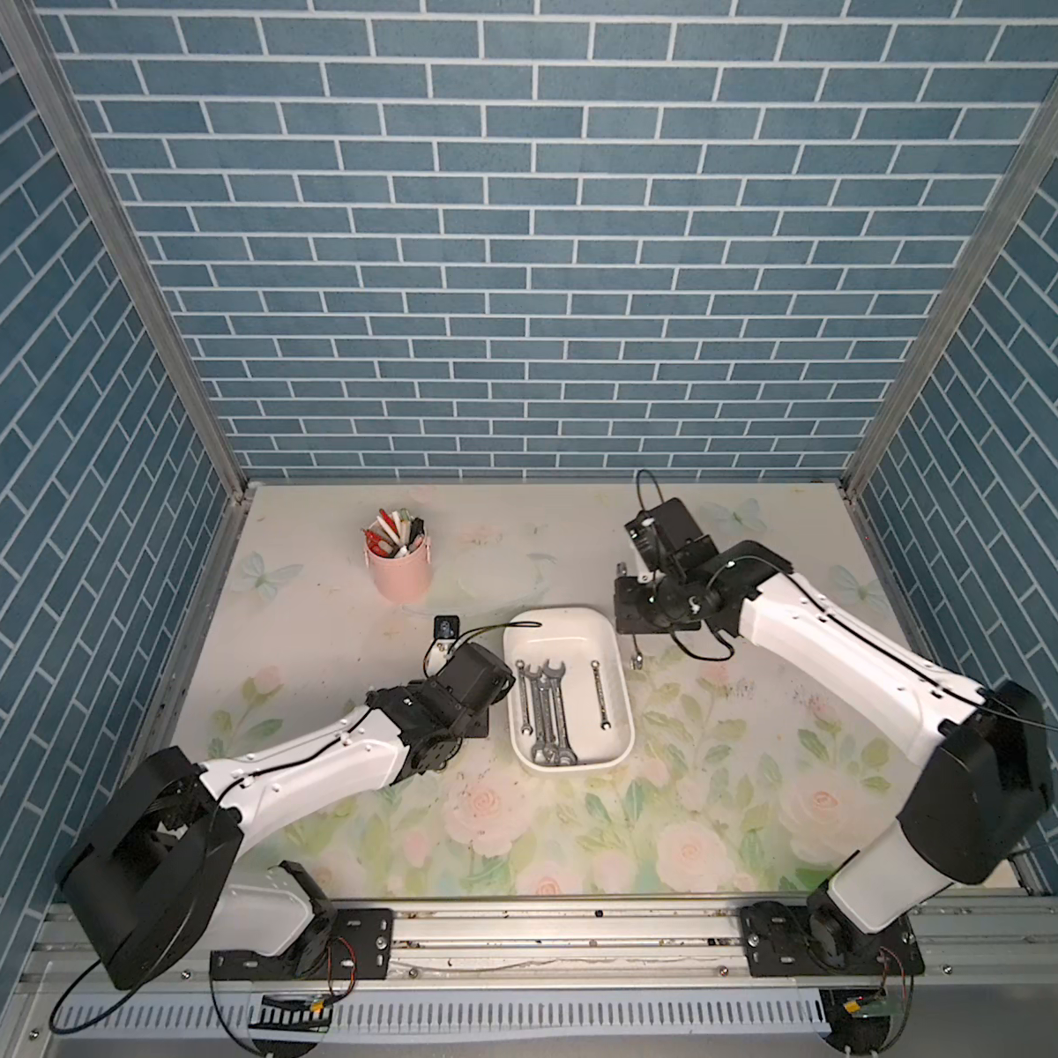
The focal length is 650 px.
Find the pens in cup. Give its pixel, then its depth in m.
(397, 532), 1.031 m
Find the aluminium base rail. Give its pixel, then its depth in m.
(576, 937), 0.766 m
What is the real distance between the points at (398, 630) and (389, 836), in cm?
30.8
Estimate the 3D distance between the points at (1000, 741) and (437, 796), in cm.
63.3
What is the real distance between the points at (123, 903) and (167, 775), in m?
0.08
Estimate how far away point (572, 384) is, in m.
1.10
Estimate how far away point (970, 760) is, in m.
0.43
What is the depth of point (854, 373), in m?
1.09
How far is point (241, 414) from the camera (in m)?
1.15
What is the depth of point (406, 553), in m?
0.97
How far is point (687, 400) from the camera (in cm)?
112.3
